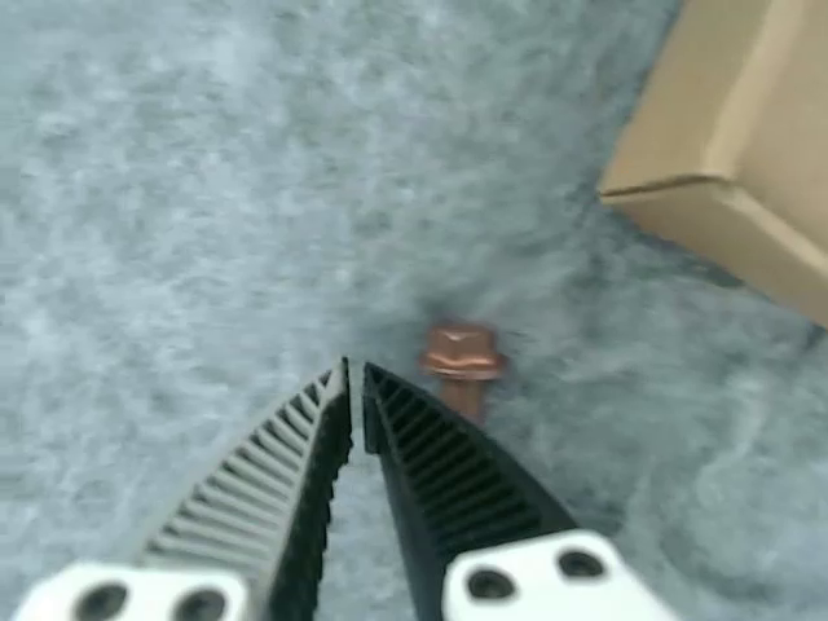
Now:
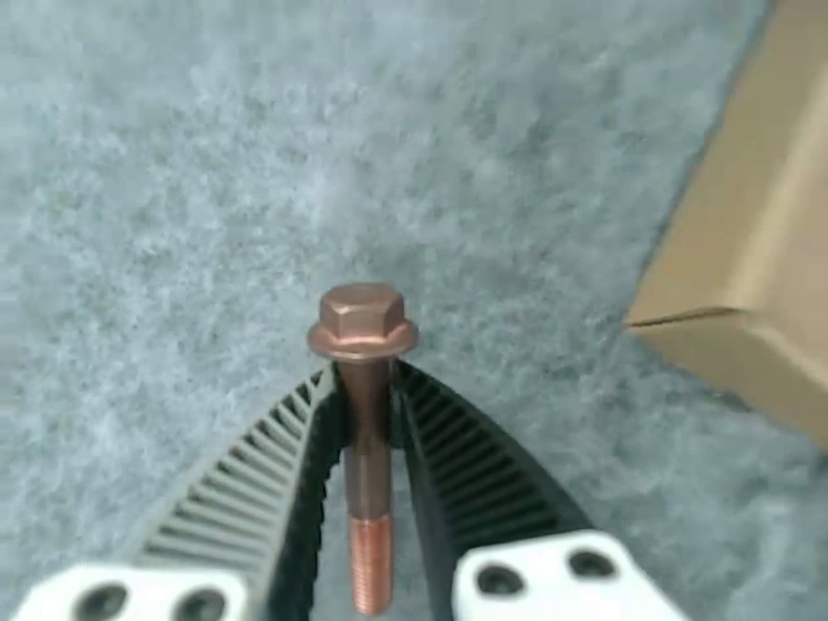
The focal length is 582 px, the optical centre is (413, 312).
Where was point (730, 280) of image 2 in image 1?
[706, 139]
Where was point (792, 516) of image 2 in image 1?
[772, 393]
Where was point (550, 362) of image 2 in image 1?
[516, 239]
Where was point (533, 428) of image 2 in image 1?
[494, 312]
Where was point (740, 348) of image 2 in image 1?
[717, 219]
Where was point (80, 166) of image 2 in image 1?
out of view
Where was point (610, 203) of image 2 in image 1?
[587, 47]
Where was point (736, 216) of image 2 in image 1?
[725, 58]
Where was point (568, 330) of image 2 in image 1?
[534, 203]
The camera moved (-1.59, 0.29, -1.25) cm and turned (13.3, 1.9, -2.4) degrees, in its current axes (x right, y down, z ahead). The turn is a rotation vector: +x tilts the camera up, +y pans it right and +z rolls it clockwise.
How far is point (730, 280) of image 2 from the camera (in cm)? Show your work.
In image 1: (706, 139)
Lens distortion: small
Without the rotation = (706, 139) rotated by (-13.3, -1.9, 2.4) degrees = (676, 292)
Disparity in x = 676 - 730 = -54 px
Pixels from centre = 676 - 413 = 263 px
Depth = (focal length * move right - pixels from centre * move ahead) / disparity = (582 * (-1.59) - 263 * (-1.25)) / (-54) = (-925.38 - (-328.75)) / (-54) = -596.63 / (-54) = 11.0 cm
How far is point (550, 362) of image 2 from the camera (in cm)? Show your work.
In image 1: (516, 239)
Lens distortion: small
Without the rotation = (516, 239) rotated by (-13.3, -1.9, 2.4) degrees = (496, 379)
Disparity in x = 496 - 550 = -54 px
Pixels from centre = 496 - 413 = 83 px
Depth = (focal length * move right - pixels from centre * move ahead) / disparity = (582 * (-1.59) - 83 * (-1.25)) / (-54) = (-925.38 - (-103.75)) / (-54) = -821.63 / (-54) = 15.2 cm
